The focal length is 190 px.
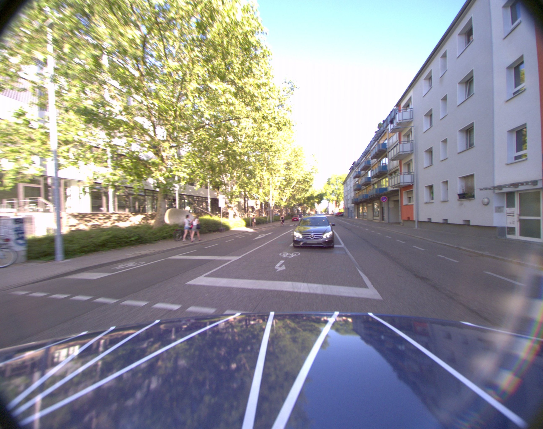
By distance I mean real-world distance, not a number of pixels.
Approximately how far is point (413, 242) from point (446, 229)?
4.43 metres

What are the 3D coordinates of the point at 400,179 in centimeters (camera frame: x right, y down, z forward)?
(1131, -330, 1692)

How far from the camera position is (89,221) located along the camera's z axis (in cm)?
1455

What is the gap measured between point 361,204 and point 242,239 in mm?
34028

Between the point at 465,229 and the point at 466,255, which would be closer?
the point at 466,255

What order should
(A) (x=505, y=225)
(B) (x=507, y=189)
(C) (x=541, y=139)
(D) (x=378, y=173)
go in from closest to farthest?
(C) (x=541, y=139), (B) (x=507, y=189), (A) (x=505, y=225), (D) (x=378, y=173)

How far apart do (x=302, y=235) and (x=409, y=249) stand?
4.98 meters

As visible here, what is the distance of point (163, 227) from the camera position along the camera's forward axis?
12.6 meters

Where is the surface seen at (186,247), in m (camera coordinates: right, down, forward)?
(-4.92, 1.76, 10.87)

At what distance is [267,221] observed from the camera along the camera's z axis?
1333 inches

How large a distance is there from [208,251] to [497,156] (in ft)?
47.0

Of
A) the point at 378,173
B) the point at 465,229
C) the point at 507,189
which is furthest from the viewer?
the point at 378,173

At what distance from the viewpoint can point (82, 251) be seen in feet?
26.0

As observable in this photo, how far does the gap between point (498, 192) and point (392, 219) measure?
55.3 ft

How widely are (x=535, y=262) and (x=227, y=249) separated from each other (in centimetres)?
1127

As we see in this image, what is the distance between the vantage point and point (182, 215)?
583 inches

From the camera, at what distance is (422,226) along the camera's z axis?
51.9 ft

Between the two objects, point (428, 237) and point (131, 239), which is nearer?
point (131, 239)

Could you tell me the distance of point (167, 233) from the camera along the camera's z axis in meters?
12.1

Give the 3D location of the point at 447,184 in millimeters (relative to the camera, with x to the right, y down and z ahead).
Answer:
(11691, -2176, 12730)

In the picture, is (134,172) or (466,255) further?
(134,172)

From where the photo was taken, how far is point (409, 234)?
13.4 m

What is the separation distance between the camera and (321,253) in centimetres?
801
